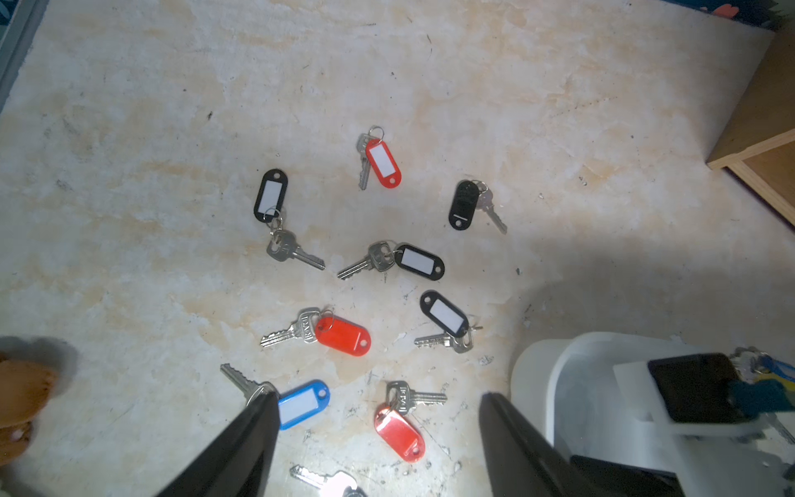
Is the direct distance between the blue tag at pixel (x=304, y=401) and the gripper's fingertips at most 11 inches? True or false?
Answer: true
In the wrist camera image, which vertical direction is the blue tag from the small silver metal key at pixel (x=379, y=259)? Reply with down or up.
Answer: down
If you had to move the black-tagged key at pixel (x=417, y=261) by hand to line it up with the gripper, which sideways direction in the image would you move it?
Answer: left
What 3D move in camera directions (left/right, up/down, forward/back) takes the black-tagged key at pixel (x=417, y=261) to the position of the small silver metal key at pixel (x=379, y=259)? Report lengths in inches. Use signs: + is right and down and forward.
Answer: -1.4, -0.1, -0.1
